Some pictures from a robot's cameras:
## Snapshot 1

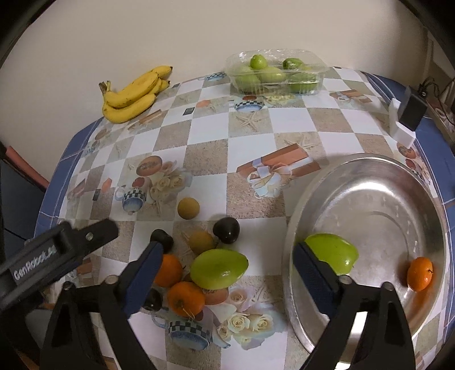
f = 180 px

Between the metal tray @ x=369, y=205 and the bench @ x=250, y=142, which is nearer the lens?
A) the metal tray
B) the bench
A) the metal tray
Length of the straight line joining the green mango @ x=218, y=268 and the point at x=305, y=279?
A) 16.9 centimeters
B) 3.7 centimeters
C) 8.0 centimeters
C) 8.0 centimeters
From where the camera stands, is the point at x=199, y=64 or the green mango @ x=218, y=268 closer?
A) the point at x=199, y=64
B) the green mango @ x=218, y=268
B) the green mango @ x=218, y=268
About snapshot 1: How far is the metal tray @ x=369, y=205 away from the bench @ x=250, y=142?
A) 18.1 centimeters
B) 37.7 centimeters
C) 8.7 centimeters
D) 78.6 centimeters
A) 18.1 centimeters
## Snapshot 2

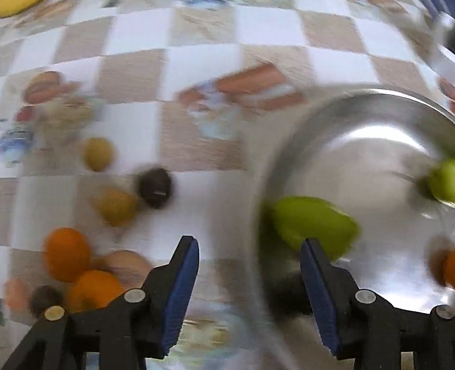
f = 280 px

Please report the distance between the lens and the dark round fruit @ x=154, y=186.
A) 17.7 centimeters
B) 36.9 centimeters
A) 17.7 centimeters
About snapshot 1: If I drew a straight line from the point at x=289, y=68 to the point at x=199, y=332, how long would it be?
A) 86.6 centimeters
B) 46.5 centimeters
B) 46.5 centimeters
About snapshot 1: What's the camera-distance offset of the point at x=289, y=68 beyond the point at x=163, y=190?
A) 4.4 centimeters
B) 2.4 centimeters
A) 4.4 centimeters
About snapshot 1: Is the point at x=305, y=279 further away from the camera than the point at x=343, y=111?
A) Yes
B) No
B) No
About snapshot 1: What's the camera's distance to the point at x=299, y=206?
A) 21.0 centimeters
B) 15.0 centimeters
B) 15.0 centimeters
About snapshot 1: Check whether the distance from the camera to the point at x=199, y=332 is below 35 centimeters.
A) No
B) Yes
B) Yes
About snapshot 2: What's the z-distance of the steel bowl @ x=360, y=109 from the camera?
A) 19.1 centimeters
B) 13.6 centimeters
A) 19.1 centimeters
